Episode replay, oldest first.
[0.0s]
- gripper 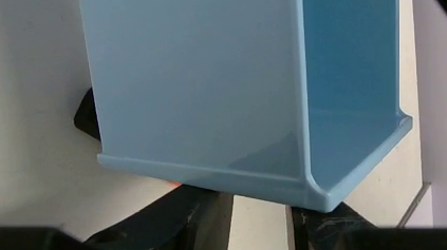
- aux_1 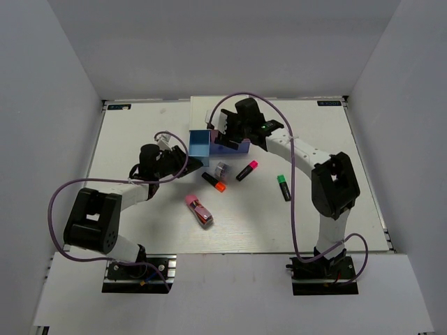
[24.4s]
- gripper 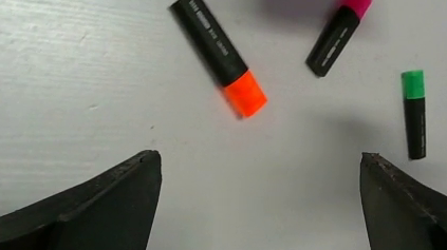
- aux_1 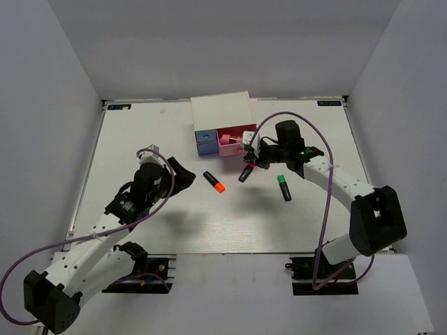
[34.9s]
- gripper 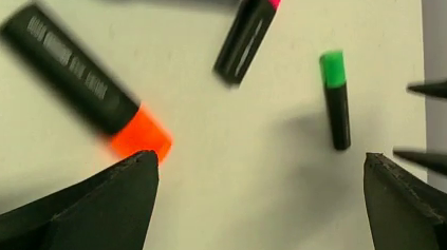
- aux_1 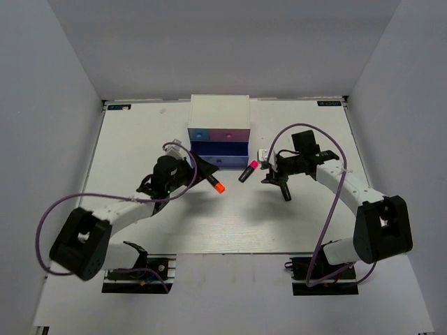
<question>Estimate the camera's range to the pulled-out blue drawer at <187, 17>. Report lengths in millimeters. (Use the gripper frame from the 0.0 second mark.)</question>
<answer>Depth: 97 mm.</answer>
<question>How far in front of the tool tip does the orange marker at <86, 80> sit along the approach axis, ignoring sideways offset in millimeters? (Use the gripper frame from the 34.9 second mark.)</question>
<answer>61 mm more.</answer>
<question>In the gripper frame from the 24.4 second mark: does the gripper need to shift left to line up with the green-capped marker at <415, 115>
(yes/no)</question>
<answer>no</answer>
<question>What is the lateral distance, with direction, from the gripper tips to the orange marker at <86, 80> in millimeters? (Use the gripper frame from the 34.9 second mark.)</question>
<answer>Something like 88 mm left.</answer>
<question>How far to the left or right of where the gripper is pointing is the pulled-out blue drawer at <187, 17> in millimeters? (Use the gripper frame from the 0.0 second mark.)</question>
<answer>For the pulled-out blue drawer at <187, 17>: 15 mm left.</answer>
